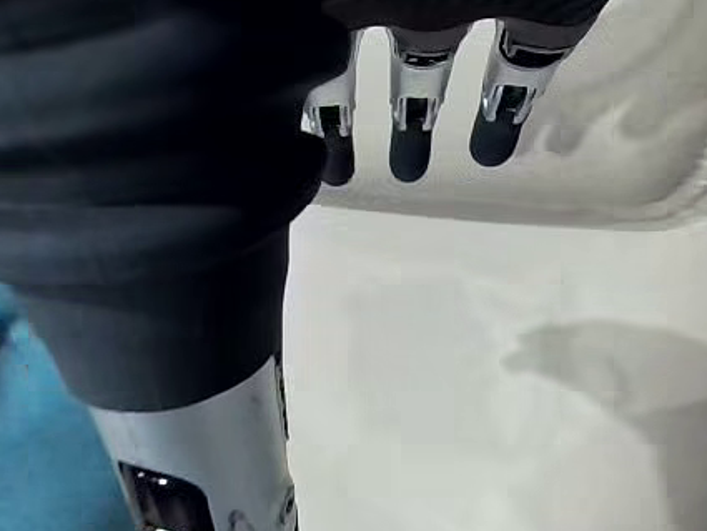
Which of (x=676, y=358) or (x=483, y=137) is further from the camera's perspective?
(x=676, y=358)

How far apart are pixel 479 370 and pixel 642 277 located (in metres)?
0.089

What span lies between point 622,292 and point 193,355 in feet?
0.727

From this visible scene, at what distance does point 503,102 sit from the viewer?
0.484 ft

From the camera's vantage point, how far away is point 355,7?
0.067 metres

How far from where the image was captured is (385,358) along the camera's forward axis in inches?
12.06

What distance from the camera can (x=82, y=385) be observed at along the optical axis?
0.063m

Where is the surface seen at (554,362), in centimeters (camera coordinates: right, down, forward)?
(9.8, 4.7, 24.7)

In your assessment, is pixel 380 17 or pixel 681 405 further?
pixel 681 405

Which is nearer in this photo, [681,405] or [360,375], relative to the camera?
[681,405]

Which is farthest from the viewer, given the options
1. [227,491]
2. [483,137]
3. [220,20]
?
[483,137]

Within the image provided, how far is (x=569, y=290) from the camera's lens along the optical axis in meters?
0.242

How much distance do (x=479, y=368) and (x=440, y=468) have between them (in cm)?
5.9

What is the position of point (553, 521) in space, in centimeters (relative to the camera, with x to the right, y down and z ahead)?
(9.3, 12.0, 23.6)

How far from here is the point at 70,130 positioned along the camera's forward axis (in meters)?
0.046

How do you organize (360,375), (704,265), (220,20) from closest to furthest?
(220,20)
(704,265)
(360,375)

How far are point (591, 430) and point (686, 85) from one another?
15.0 centimetres

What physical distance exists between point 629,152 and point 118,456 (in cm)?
19.0

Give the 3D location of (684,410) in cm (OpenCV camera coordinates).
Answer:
(15.1, 6.6, 23.3)

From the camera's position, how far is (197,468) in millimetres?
69

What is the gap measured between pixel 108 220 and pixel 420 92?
0.112 meters

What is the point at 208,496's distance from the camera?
2.83 inches

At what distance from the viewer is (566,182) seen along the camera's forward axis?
20.7 centimetres
